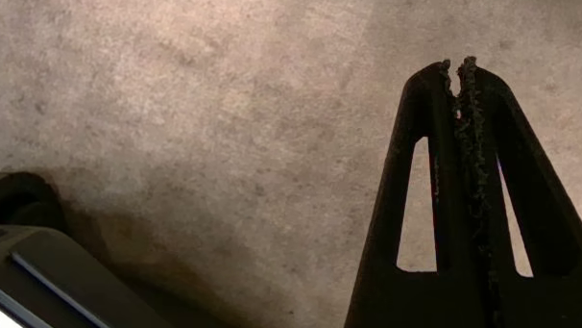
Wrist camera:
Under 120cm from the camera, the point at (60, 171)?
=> yep
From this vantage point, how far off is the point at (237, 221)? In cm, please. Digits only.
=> 55.9
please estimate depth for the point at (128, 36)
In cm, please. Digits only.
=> 54.1
